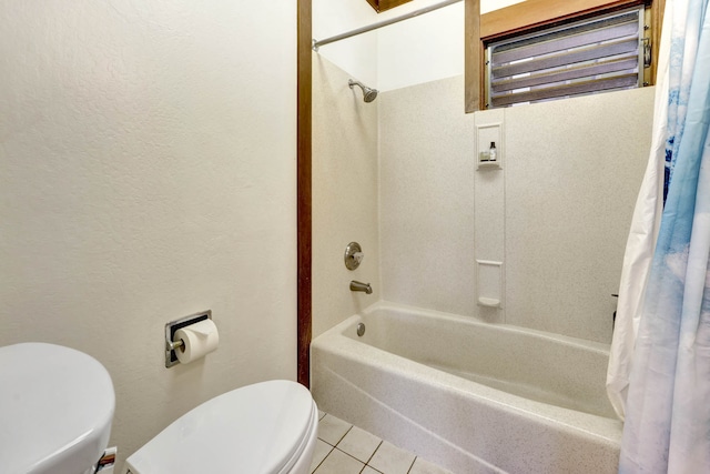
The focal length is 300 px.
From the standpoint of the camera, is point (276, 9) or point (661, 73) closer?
point (661, 73)

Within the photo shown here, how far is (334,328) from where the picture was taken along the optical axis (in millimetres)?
1674

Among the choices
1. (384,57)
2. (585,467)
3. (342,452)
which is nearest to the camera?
(585,467)

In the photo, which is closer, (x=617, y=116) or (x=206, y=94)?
(x=206, y=94)

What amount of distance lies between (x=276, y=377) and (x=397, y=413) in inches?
21.9

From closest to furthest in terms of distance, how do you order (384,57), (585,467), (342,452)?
(585,467) < (342,452) < (384,57)

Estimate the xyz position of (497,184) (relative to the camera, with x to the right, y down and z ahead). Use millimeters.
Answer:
(811, -297, 1688)

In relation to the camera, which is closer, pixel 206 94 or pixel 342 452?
pixel 206 94

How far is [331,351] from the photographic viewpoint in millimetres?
1450

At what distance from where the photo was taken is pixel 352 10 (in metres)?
1.79

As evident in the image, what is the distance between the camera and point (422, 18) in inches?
72.6

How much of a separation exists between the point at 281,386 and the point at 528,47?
2101 millimetres

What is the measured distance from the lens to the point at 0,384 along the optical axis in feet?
1.42

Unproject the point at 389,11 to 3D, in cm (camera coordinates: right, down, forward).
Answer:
(23, -150, 198)

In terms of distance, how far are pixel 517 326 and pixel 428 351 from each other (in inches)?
21.1

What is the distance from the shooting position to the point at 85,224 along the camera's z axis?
780 mm

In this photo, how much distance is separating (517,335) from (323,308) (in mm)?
1089

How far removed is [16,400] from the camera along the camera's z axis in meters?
0.40

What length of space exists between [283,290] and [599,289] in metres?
1.57

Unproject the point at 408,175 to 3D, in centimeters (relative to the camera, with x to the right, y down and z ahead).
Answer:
(36, -40, 196)

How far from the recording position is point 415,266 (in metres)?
1.98

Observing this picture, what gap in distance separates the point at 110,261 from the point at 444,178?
1652mm

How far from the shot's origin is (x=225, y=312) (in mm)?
1128
